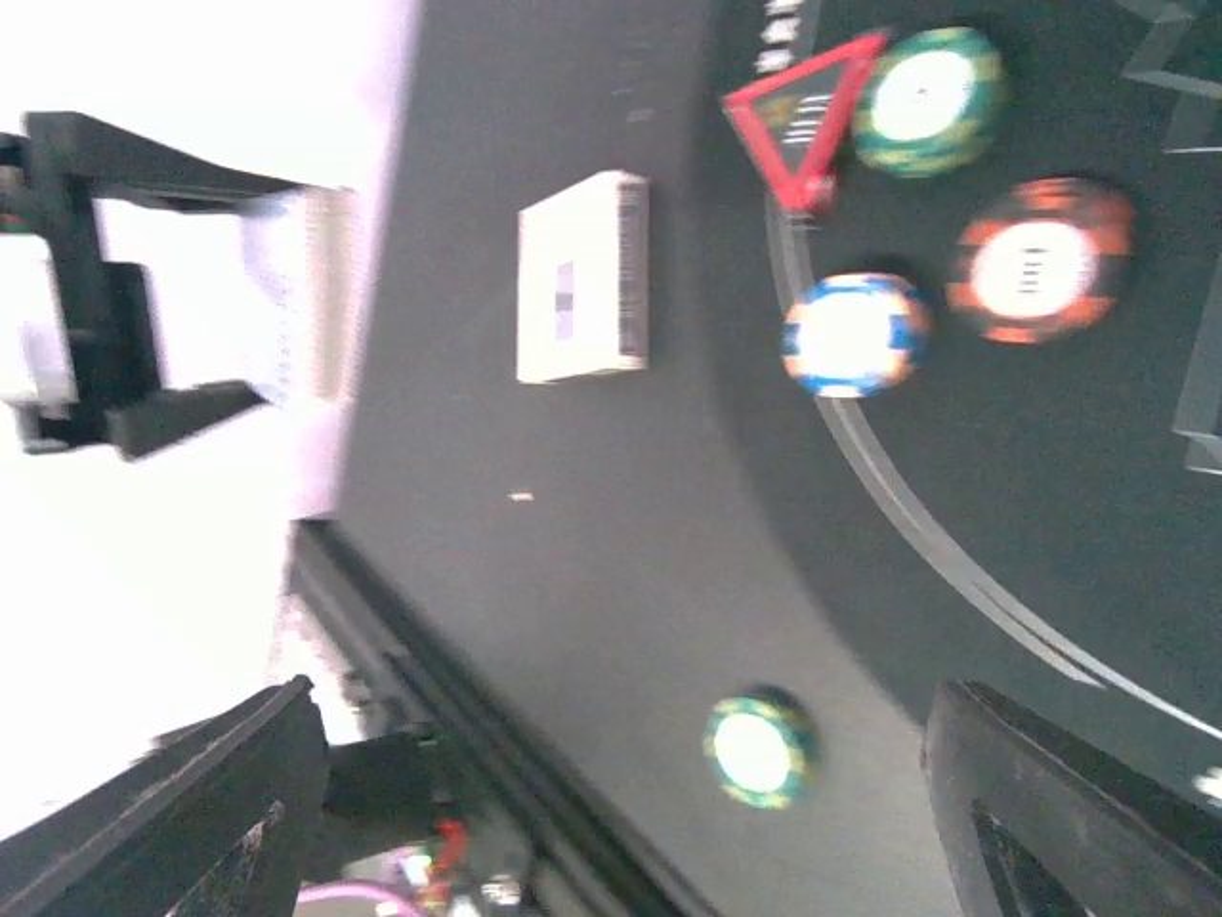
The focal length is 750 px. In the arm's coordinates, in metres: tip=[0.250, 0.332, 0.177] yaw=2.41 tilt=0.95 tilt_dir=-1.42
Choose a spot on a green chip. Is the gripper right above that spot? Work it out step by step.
Green chip: at (930, 104)
Going straight down, the gripper lands at: (1064, 616)
Gap right in the image ≈ -0.022 m
Gap up in the image ≈ 0.153 m
Image right, in the arm's axes = (cos(yaw), sin(yaw)) = (cos(2.41), sin(2.41)) = (-0.744, 0.668)
Image up, in the arm's axes = (-sin(yaw), cos(yaw)) = (-0.668, -0.744)
Move = gap right × image right + gap up × image up = -0.022 × (-0.744, 0.668) + 0.153 × (-0.668, -0.744) = (-0.086, -0.129) m
New position = tip + move = (0.250, 0.332) + (-0.086, -0.129) = (0.164, 0.203) m
Distance to move = √((-0.086)² + (-0.129)²) = 0.155 m
Lined up (within 0.02 m)? 0.155 ≥ 0.02, so no
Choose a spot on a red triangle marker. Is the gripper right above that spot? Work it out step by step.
Red triangle marker: at (791, 119)
Going straight down, the gripper lands at: (1064, 616)
Gap right in the image ≈ -0.075 m
Gap up in the image ≈ 0.173 m
Image right, in the arm's axes = (cos(yaw), sin(yaw)) = (cos(2.41), sin(2.41)) = (-0.744, 0.668)
Image up, in the arm's axes = (-sin(yaw), cos(yaw)) = (-0.668, -0.744)
Move = gap right × image right + gap up × image up = -0.075 × (-0.744, 0.668) + 0.173 × (-0.668, -0.744) = (-0.060, -0.179) m
New position = tip + move = (0.250, 0.332) + (-0.060, -0.179) = (0.190, 0.153) m
Distance to move = √((-0.060)² + (-0.179)²) = 0.189 m
Lined up (within 0.02 m)? 0.189 ≥ 0.02, so no
